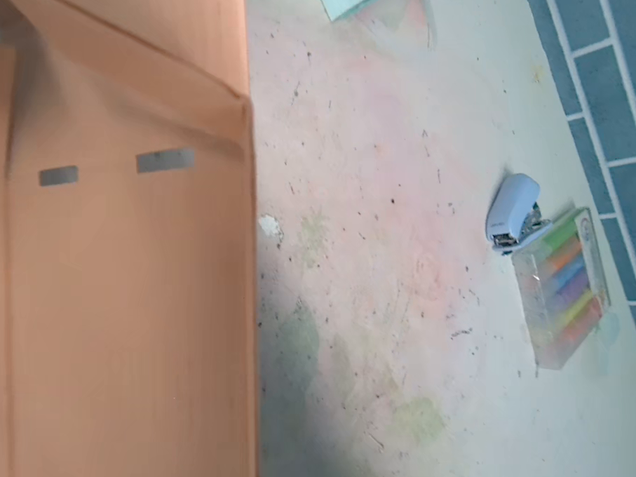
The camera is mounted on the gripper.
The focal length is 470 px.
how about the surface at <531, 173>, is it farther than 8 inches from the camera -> yes
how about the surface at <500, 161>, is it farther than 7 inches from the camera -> yes
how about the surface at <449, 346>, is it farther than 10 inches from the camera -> yes
